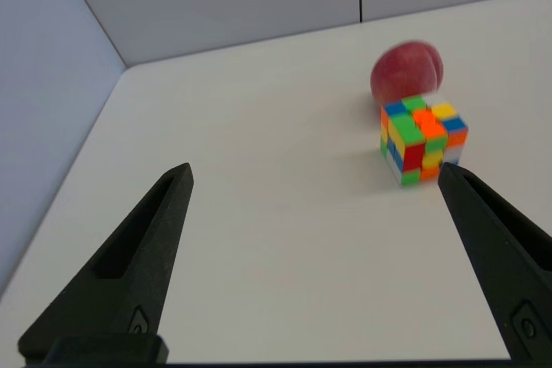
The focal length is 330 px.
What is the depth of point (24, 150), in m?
0.369
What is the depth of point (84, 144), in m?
0.451
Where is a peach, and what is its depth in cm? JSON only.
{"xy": [407, 71], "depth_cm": 31.7}
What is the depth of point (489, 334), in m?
0.227
